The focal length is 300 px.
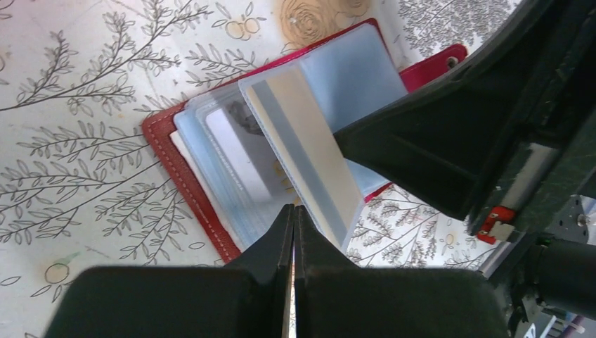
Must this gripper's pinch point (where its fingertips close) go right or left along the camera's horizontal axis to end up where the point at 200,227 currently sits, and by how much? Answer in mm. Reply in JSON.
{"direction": "left", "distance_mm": 48}

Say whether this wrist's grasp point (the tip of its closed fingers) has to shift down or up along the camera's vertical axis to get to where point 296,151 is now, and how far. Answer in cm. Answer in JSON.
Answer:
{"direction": "up", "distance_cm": 2.8}

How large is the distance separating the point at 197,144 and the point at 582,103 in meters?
0.148

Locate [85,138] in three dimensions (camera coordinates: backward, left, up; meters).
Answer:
(-0.130, 0.093, 0.015)

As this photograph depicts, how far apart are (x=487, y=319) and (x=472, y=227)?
11.7cm

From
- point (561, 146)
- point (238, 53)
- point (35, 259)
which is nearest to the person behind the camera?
point (561, 146)

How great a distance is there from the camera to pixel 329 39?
18.2 centimetres

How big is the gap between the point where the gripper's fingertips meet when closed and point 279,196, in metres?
0.013

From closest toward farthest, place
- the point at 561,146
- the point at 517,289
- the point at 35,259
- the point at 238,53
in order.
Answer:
the point at 561,146, the point at 35,259, the point at 238,53, the point at 517,289

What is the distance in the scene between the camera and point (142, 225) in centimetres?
14.1

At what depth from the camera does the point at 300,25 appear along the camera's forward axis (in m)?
0.178

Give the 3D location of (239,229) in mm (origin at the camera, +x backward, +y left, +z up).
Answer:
(-155, 31, -30)

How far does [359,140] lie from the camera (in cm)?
16.6

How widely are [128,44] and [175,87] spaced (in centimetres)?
2.6

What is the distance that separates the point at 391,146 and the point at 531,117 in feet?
0.202

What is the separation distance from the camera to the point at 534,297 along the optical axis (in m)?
0.273

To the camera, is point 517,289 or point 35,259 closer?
point 35,259

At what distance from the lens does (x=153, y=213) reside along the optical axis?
0.143 meters

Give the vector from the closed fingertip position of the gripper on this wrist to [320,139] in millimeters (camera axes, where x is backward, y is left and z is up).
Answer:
(-10, -13, 36)

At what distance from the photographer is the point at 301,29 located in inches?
7.04

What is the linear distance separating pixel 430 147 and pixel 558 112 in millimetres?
49

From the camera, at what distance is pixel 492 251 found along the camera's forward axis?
27.0 centimetres

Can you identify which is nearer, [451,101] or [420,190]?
[451,101]

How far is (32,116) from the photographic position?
0.400ft

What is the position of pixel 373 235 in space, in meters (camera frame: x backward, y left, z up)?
(-0.205, -0.050, -0.043)

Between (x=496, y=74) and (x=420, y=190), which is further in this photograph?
(x=420, y=190)
